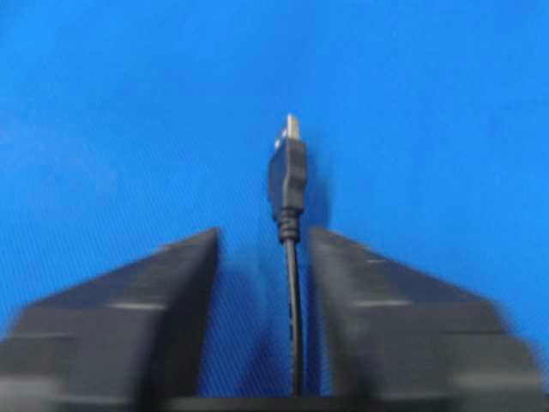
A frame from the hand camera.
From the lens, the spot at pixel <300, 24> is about 23 cm away.
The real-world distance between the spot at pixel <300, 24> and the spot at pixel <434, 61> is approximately 6 cm.
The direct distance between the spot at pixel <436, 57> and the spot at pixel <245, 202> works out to 10 cm.
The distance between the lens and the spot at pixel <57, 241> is 18 cm.
